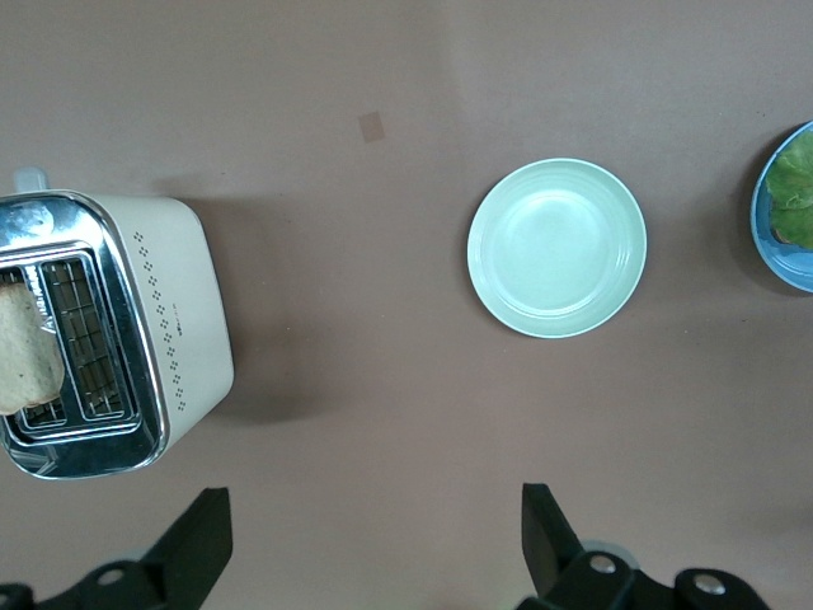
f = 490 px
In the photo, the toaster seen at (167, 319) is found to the left of the gripper.
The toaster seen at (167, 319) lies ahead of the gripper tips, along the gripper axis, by 29.0 cm.
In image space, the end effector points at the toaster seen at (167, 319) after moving up.
